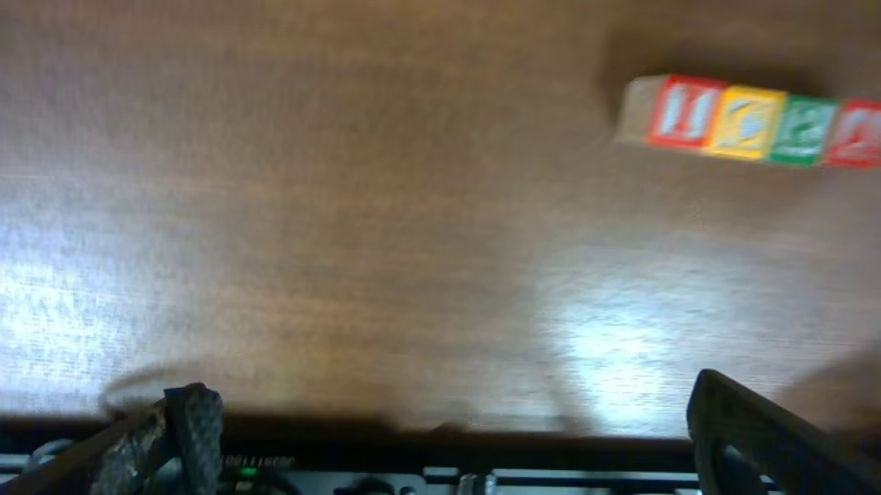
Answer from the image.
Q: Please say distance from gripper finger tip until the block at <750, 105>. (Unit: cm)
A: About 20.6 centimetres.
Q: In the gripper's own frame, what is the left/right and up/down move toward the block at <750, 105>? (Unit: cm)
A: Right 14.4 centimetres; up 4.2 centimetres.
